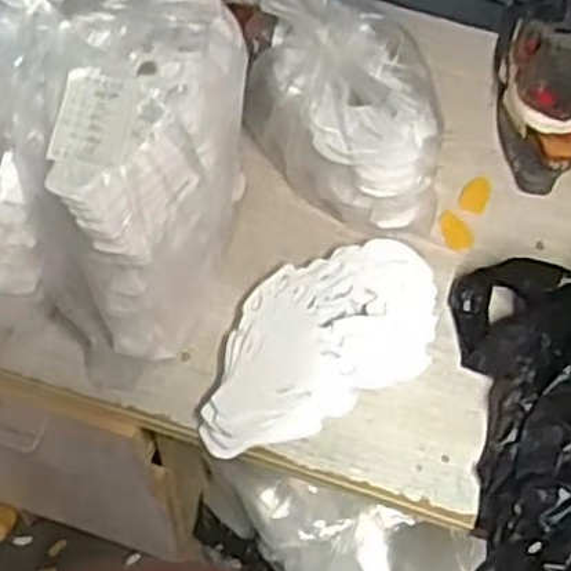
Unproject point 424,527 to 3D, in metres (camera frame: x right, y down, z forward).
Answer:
(0.172, 0.301, 1.123)

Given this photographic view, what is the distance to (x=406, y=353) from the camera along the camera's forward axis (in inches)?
33.62

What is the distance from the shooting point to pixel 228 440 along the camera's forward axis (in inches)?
30.95

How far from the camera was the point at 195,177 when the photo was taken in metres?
0.70

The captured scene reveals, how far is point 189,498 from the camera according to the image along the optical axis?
4.137 ft

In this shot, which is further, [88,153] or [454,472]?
[454,472]

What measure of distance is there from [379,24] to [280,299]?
0.28 meters

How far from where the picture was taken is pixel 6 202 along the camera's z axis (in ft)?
2.20

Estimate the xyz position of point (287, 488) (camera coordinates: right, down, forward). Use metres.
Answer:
(0.002, 0.252, 1.126)

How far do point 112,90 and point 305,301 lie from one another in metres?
0.27

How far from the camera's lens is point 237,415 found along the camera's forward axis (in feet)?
2.53

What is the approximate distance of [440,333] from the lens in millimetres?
883

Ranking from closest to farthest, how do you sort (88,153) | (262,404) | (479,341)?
(88,153) → (262,404) → (479,341)

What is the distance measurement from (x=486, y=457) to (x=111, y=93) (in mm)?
438

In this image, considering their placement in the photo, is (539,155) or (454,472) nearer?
(454,472)

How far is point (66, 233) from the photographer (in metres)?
0.72

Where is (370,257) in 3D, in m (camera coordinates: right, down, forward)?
(0.079, -0.026, 0.856)

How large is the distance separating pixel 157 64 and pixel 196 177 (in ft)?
0.28

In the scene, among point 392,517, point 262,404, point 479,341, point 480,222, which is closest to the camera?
point 262,404

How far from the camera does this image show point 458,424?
83.4cm

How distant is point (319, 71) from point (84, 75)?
0.27 metres

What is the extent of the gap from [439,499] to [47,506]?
2.444ft
